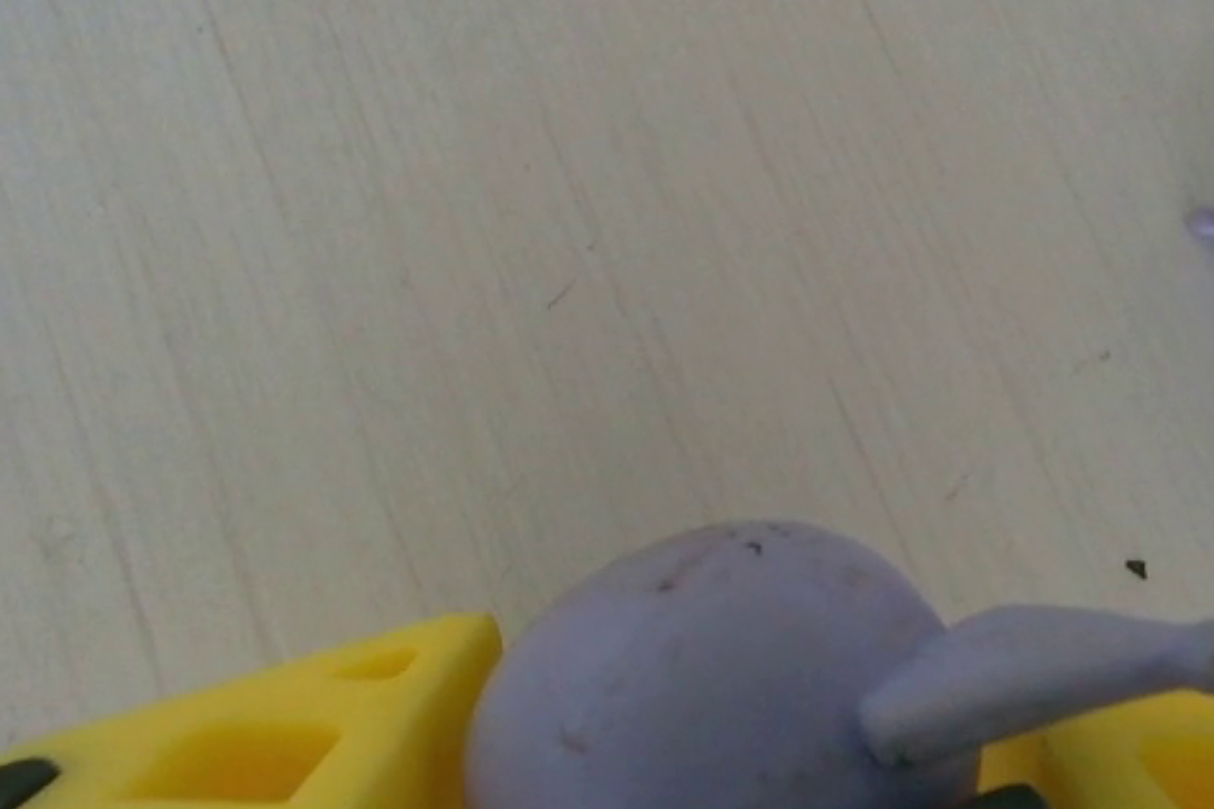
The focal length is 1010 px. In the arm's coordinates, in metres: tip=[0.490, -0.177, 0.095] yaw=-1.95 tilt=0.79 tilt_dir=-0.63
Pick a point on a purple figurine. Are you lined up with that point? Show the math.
Purple figurine: at (705, 689)
Going straight down, the gripper lands at: (736, 674)
Offset right in the picture ≈ -0.010 m
Offset up in the picture ≈ 0.000 m
Picture right, in the arm's axes = (cos(yaw), sin(yaw)) = (cos(-1.95), sin(-1.95)) = (-0.370, -0.929)
Picture up, in the arm's axes = (-sin(yaw), cos(yaw)) = (0.929, -0.370)
Move = offset right × picture right + offset up × picture up = -0.010 × (-0.370, -0.929) + 0.000 × (0.929, -0.370) = (0.004, 0.009) m
New position = tip + move = (0.490, -0.177) + (0.004, 0.009) = (0.494, -0.168) m
Length of the move = √(0.004² + 0.009²) = 0.010 m
Lined up (within 0.02 m)? 0.010 < 0.02, so yes
